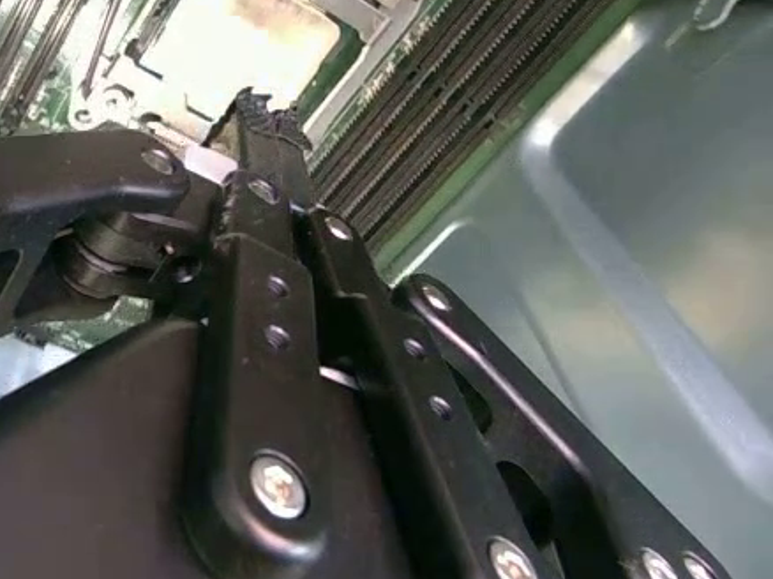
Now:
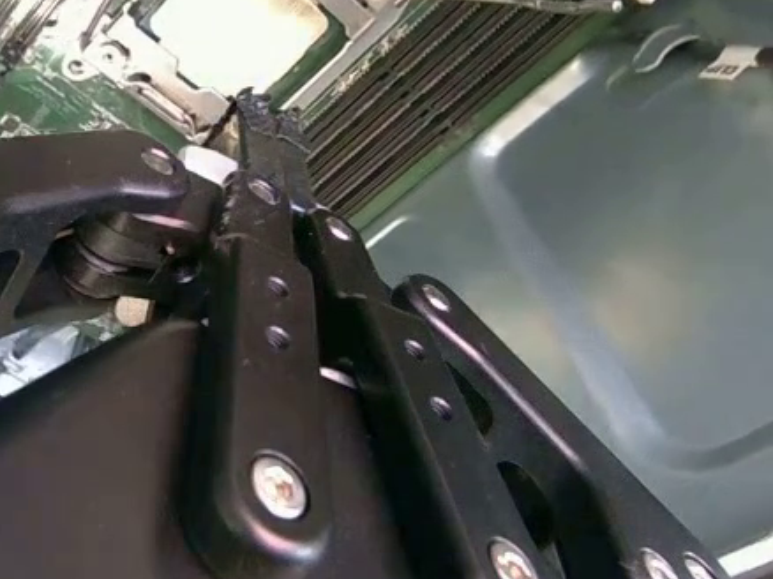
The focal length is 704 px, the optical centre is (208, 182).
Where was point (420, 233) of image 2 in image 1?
[477, 239]
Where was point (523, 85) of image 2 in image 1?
[570, 61]
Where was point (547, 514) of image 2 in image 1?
on the gripper
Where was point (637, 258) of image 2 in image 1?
[731, 250]
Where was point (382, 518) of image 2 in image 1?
on the gripper
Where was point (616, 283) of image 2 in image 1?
[710, 282]
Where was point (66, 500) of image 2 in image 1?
on the gripper
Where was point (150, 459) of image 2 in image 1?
on the gripper
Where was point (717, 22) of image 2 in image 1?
out of view
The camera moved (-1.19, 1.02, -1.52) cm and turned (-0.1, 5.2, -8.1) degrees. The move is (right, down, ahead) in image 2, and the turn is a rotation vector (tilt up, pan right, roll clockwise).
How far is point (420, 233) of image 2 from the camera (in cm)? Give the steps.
Match in image 1: (477, 239)
Lens distortion: small
Corrected for the turn = (477, 239) rotated by (0.1, -5.2, 8.1) degrees = (396, 268)
Disparity in y = 268 - 233 = 35 px
Pixels from centre = 268 - 182 = 86 px
Depth = (focal length × move down - pixels from centre × move ahead) / disparity = (704 × 1.02 - 86 × (-1.52)) / 35 = (718.08 - (-130.72)) / 35 = 848.8 / 35 = 24.3 cm
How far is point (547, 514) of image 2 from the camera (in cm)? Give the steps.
Match in image 1: it moves with the camera, so can't triangulate
Depth by eye ≈ 9.3 cm
